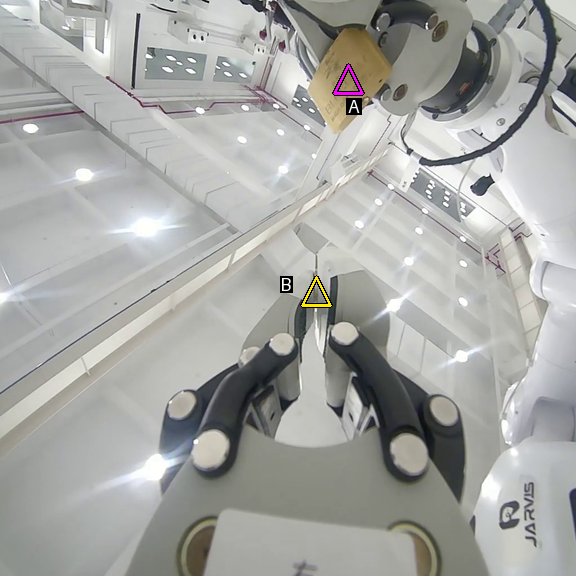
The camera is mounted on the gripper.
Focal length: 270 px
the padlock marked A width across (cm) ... 4.1
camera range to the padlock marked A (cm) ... 13.2
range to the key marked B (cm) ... 11.7
